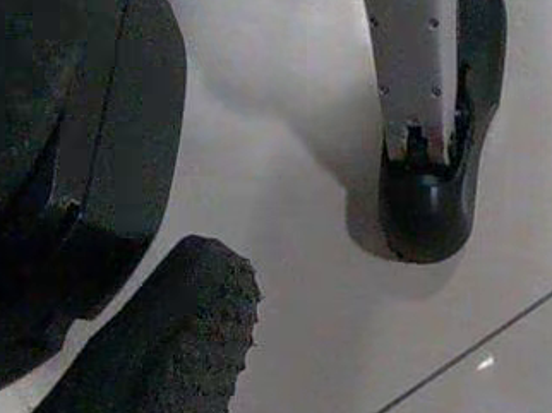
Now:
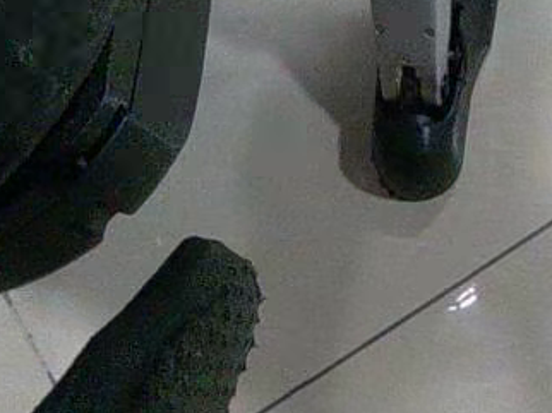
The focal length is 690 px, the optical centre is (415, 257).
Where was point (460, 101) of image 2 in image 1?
[468, 161]
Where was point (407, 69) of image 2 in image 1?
[413, 129]
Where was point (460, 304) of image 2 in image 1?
[475, 368]
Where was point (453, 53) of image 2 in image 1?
[460, 113]
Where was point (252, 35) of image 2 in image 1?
[258, 99]
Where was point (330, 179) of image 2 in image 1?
[337, 241]
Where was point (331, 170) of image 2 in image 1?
[338, 235]
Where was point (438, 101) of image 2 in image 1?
[445, 161]
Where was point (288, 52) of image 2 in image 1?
[294, 115]
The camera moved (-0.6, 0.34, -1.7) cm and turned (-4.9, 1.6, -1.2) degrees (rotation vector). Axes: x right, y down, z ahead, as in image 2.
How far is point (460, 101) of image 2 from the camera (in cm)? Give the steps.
Same point in image 1: (468, 161)
Lens distortion: small
Corrected for the turn = (468, 161) rotated by (4.9, -1.6, 1.2) degrees = (452, 101)
Disparity in x = 452 - 460 = -8 px, too small to triangulate
Estimated depth ~ 46.5 cm
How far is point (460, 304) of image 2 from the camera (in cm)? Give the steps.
Same point in image 1: (475, 368)
Lens distortion: small
Corrected for the turn = (475, 368) rotated by (4.9, -1.6, 1.2) degrees = (453, 309)
Disparity in x = 453 - 460 = -7 px, too small to triangulate
Estimated depth ~ 51.0 cm
